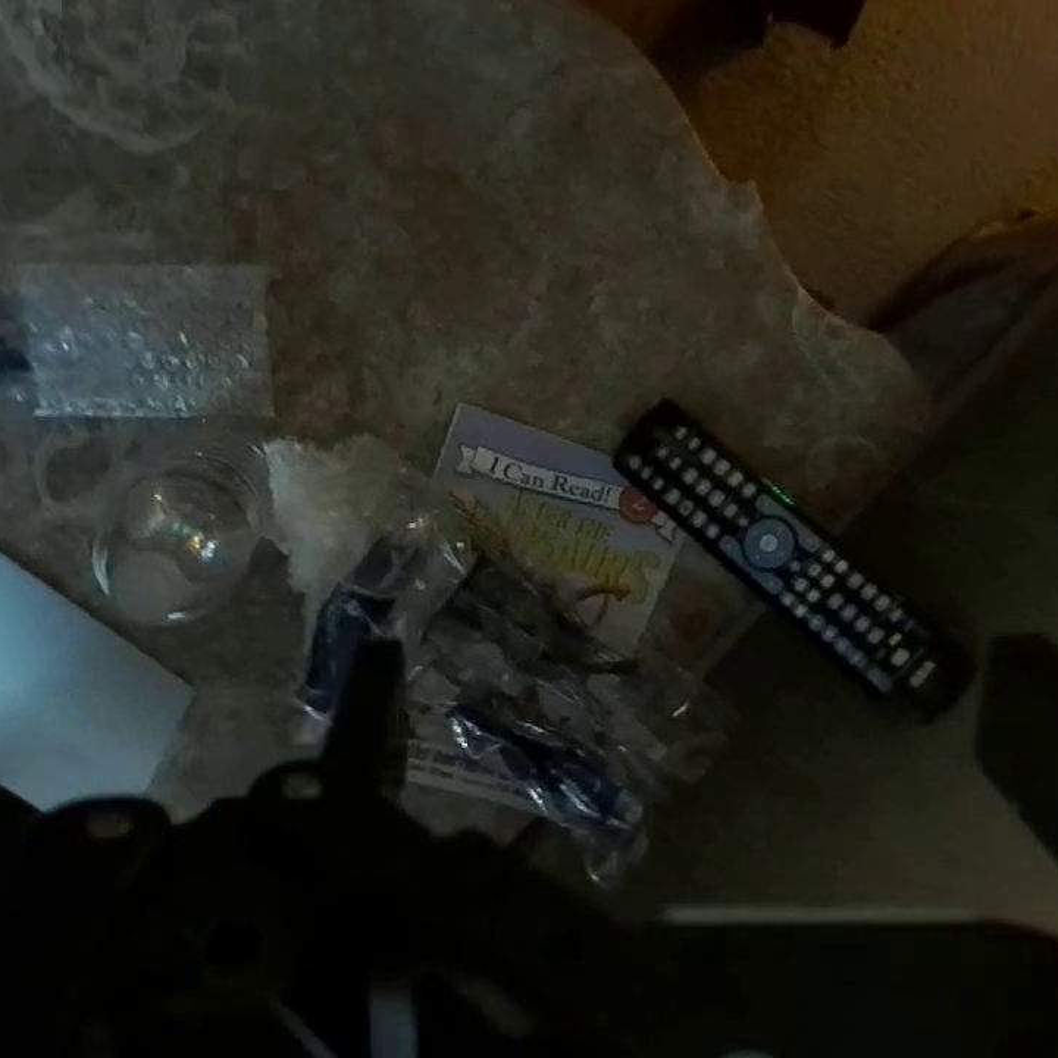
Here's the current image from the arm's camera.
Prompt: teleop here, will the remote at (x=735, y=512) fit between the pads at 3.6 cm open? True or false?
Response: False

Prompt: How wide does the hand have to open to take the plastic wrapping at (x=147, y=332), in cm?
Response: 8.1

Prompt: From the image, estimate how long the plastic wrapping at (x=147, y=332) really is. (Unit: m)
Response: 0.127

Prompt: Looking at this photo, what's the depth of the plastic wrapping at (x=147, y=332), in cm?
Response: 58.4

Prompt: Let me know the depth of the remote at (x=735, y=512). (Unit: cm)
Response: 56.3

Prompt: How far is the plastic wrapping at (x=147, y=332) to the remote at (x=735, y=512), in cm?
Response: 33.0

